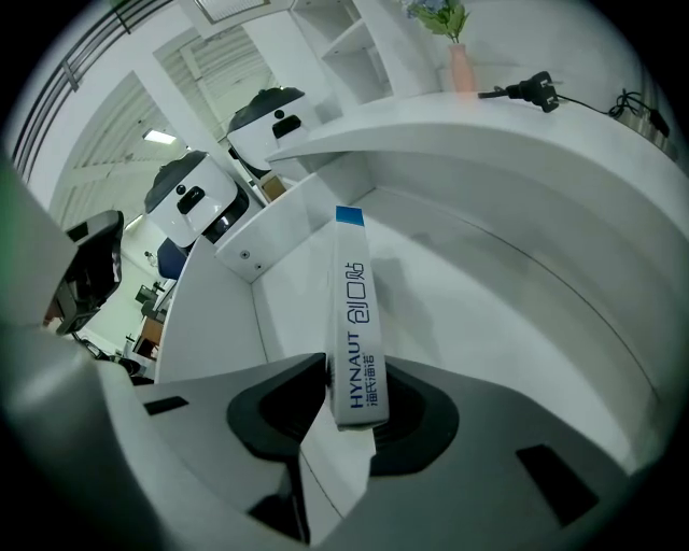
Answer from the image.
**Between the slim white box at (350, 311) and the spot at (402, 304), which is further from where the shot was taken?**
spot at (402, 304)

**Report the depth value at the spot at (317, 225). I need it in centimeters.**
26.8

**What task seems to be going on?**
A gripper seems to be picking up or placing a slim box at a curved white counter.

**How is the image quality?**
The view is brightly lit but has strong fisheye distortion, dark corners and some softness.

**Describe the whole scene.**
A two-fingered gripper holds a slim white box with blue lettering over a curved white surface. A vase with flowers and a black plug with a cable sit on a raised ledge at the upper right. On the left, two white machines with dark tops stand in front of a bright room with a dark chair.

